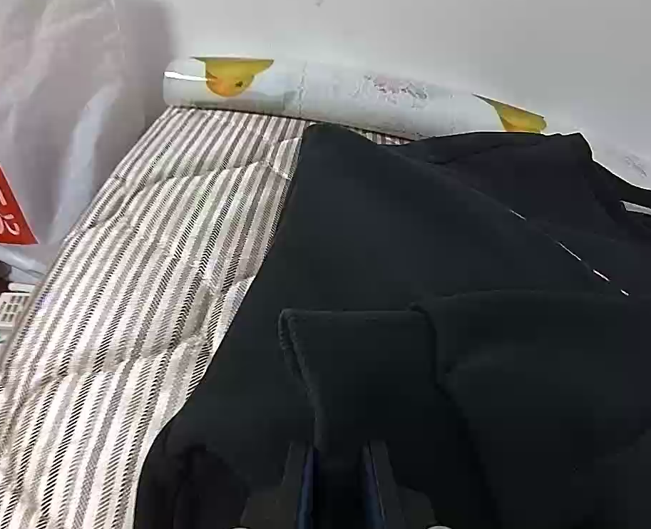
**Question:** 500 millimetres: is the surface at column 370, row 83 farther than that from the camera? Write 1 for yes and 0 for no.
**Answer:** 0

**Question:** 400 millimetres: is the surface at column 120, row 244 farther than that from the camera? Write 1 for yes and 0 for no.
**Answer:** 0

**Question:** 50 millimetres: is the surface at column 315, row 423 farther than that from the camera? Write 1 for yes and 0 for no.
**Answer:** 1

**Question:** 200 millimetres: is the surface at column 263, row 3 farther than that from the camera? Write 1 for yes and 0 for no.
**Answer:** 1

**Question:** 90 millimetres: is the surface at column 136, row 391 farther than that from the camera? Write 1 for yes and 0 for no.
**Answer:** 1

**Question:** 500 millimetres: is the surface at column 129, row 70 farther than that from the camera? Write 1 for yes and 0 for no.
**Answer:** 0

